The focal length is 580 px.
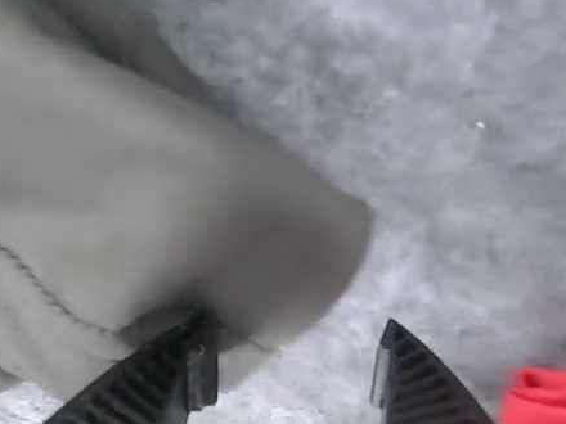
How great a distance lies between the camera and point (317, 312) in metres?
0.140

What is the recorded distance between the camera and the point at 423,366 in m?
0.112

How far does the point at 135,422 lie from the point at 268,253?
0.046 m

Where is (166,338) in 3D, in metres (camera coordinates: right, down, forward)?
(-0.024, 0.026, 0.117)

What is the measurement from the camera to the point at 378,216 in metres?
0.132

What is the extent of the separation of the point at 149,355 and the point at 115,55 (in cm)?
5.8

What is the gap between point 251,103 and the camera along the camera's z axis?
0.120 metres

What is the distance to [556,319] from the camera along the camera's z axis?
0.145 m

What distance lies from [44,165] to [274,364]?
78mm

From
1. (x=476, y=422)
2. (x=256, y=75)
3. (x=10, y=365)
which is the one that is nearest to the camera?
(x=476, y=422)

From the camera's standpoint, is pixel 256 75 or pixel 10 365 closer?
pixel 256 75

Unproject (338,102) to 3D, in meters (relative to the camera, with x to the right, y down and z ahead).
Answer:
(0.011, -0.022, 0.120)

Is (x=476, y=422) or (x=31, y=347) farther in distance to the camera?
(x=31, y=347)

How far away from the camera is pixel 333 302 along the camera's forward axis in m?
0.141

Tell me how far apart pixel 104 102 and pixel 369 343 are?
8.8 cm

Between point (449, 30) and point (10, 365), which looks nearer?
point (449, 30)

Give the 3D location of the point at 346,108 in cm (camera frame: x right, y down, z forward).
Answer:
(1.3, -2.1, 12.1)

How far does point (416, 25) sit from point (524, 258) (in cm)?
6.0

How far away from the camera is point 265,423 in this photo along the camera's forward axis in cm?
16.1

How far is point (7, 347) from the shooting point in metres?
0.135

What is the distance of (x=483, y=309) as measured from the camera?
14.4 cm

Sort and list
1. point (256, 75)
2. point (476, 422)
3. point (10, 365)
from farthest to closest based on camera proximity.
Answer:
point (10, 365) → point (256, 75) → point (476, 422)

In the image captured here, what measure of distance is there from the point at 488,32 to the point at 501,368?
0.280 ft
